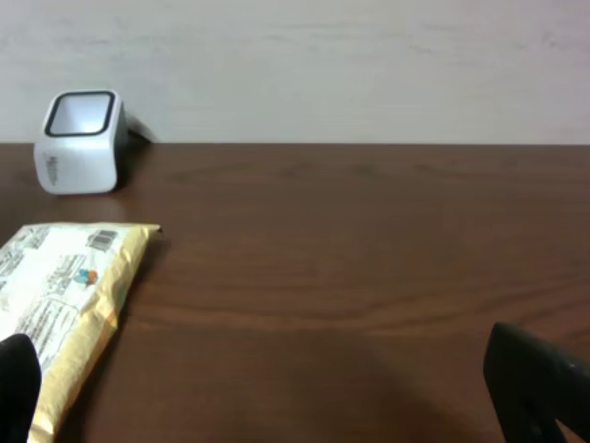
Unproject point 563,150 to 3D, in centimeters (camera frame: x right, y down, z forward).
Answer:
(34.1, -9.1, 58.8)

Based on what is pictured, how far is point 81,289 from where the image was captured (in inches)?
11.44

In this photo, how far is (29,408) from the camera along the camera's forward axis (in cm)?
8.5

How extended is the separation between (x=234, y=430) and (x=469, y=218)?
0.31 metres

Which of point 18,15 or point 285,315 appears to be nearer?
point 285,315

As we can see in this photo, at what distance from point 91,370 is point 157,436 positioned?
6.1 cm

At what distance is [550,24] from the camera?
517mm

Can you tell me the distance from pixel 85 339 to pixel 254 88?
0.38 m

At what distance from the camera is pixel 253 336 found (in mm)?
311

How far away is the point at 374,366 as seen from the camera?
0.29m

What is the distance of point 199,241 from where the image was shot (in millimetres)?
405

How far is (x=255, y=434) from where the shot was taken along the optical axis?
0.824 feet

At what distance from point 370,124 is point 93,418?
1.520ft

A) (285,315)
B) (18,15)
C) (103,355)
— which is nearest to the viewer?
(103,355)

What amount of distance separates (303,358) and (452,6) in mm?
429

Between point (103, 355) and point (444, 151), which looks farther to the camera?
point (444, 151)

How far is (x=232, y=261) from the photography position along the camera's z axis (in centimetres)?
38.1

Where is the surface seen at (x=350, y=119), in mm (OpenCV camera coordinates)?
(71, -133, 577)

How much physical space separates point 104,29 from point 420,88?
0.40m

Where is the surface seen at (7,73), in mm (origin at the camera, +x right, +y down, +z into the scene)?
(-377, -194, 534)

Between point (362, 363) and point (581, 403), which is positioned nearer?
point (581, 403)

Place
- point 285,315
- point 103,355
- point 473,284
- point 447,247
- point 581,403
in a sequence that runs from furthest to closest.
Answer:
point 447,247 > point 473,284 > point 285,315 > point 103,355 > point 581,403

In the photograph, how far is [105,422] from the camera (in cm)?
25.1
